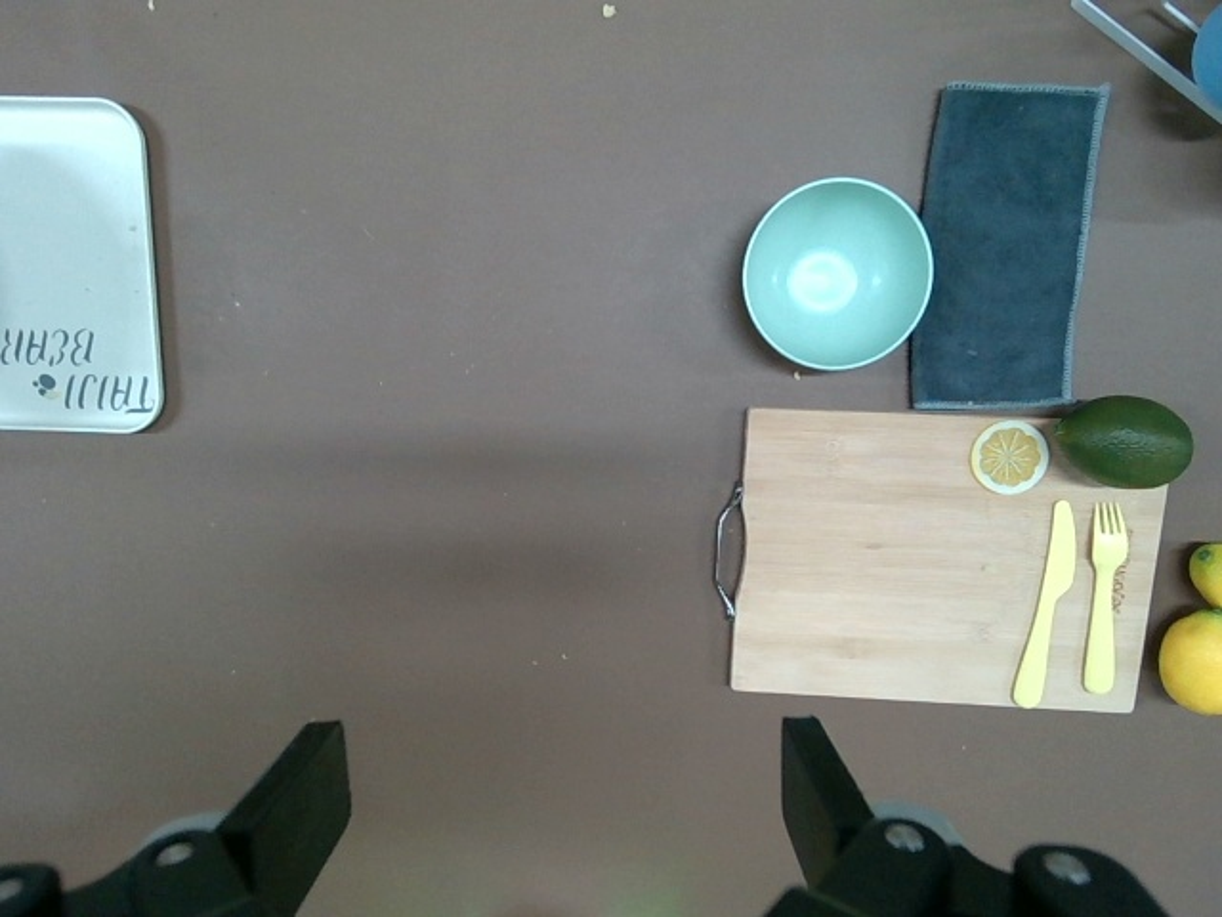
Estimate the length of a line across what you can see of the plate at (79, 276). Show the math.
Physical size ~ 26.8 cm
Opposite edges: (82, 98), (82, 430)
Apparent size = 430 - 98 = 332 px
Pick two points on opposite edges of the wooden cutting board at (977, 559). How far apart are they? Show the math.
Physical size ~ 32.3 cm
Opposite edges: (745, 546), (1153, 570)
Apparent size = sqrt((1153 - 745)**2 + (570 - 546)**2) = 409 px
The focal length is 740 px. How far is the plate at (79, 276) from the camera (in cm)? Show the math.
Distance = focal length * physical size / apparent size = 740 * 26.8 / 332 = 59.7 cm
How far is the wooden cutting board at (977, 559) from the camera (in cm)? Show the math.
Distance = focal length * physical size / apparent size = 740 * 32.3 / 409 = 58.4 cm
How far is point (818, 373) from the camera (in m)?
0.585
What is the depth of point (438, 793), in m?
0.662
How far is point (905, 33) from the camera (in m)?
0.542
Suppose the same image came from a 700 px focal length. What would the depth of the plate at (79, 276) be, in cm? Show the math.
Distance = focal length * physical size / apparent size = 700 * 26.8 / 332 = 56.5 cm
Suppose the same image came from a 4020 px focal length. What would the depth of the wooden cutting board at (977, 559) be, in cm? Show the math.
Distance = focal length * physical size / apparent size = 4020 * 32.3 / 409 = 317.5 cm
